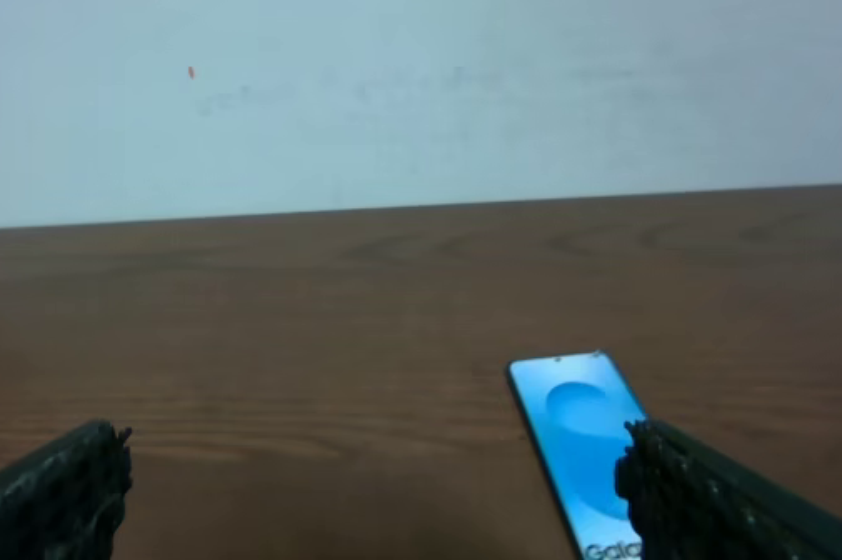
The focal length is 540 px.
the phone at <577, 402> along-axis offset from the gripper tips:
20 cm
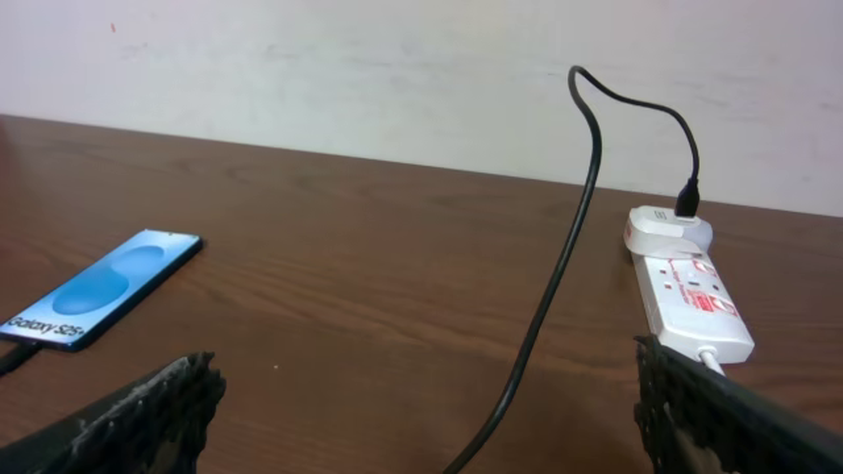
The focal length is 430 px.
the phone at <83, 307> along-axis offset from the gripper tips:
21 cm
